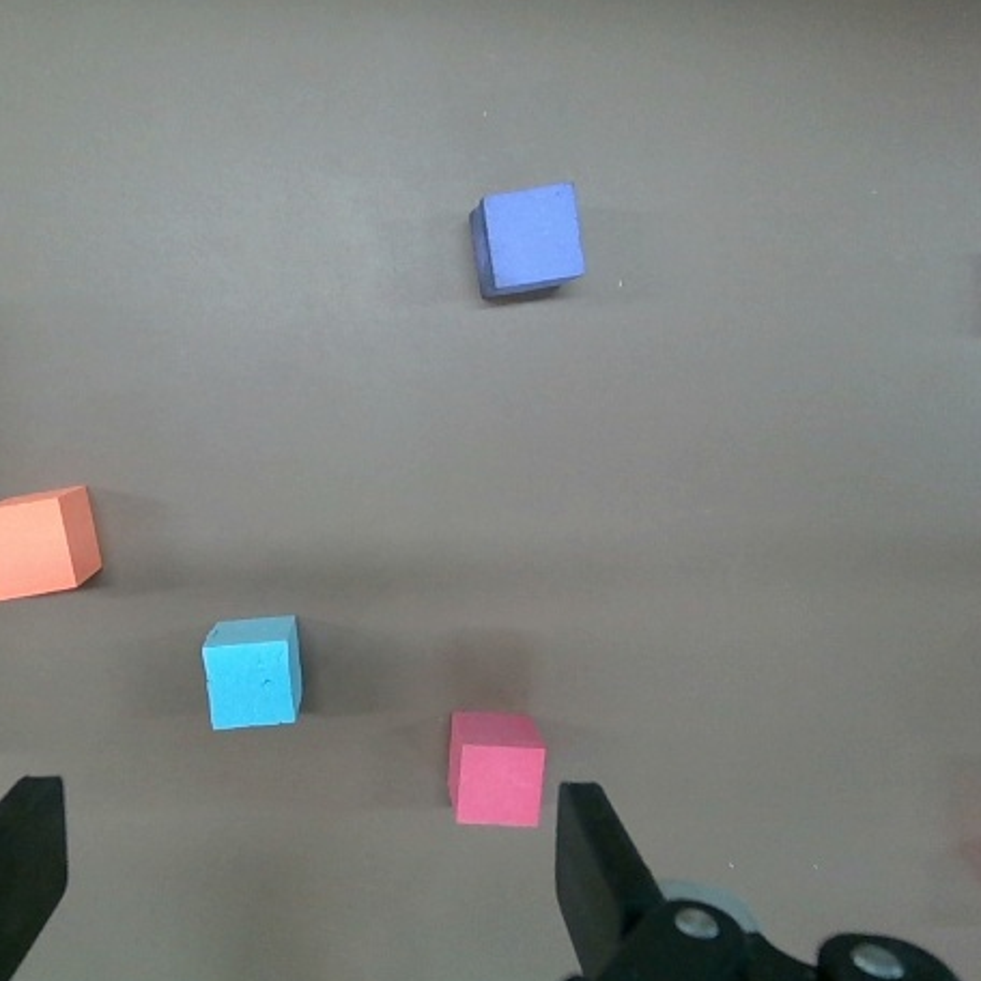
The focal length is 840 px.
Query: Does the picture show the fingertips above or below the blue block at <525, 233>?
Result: below
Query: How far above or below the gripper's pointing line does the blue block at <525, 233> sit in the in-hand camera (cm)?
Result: 19.0 up
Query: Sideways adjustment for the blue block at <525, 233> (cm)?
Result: 11.1 to the right
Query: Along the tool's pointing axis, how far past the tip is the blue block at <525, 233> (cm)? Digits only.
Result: 38.7
